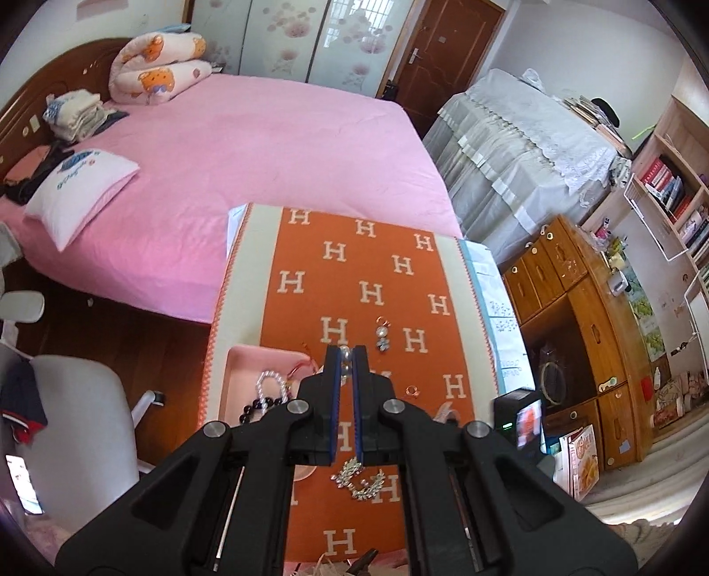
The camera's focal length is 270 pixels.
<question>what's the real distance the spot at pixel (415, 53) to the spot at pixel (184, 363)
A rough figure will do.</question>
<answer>approx. 3653 mm</answer>
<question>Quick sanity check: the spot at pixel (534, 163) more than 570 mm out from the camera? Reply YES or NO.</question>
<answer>YES</answer>
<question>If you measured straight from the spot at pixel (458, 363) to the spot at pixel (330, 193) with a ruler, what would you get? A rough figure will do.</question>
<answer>approx. 664 mm</answer>
